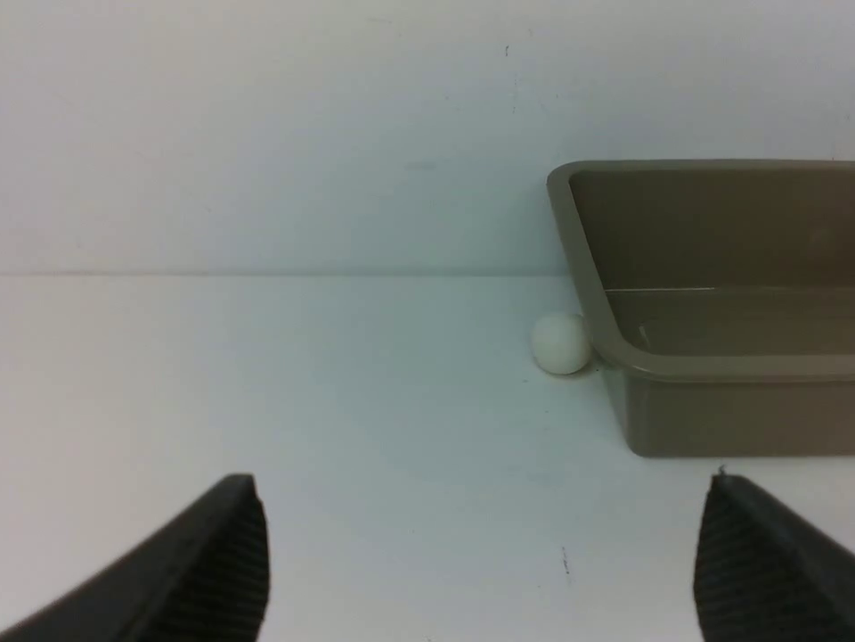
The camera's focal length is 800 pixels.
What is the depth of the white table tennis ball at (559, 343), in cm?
50.3
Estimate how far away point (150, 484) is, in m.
0.429
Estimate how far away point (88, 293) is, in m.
0.569
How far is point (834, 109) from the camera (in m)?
0.546
